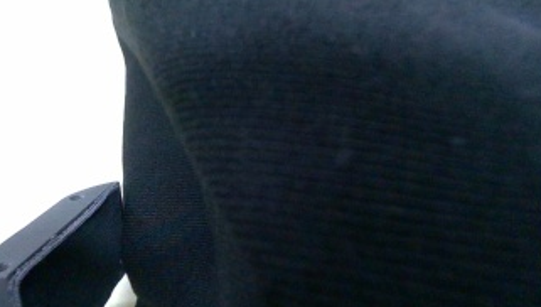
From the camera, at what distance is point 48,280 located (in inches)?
2.69

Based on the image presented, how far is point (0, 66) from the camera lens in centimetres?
13.1

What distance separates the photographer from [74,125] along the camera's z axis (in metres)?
0.122

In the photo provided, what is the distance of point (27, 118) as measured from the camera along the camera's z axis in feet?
0.409

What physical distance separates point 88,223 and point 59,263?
0.44 inches

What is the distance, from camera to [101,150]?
11.7cm

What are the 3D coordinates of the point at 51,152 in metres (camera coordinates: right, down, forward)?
(-0.072, 0.000, 0.120)

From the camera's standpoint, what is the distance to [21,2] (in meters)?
0.137

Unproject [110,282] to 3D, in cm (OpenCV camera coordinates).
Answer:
(-4.0, 3.2, 8.9)

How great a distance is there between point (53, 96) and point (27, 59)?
19 mm

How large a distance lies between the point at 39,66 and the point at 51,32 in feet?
0.044

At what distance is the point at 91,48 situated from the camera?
0.425 feet

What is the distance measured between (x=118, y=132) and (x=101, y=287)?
0.052m

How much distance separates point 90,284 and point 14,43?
0.330 ft

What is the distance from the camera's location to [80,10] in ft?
0.439

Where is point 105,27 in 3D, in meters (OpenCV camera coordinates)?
(-0.058, -0.044, 0.131)

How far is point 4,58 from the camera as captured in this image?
13.2 cm
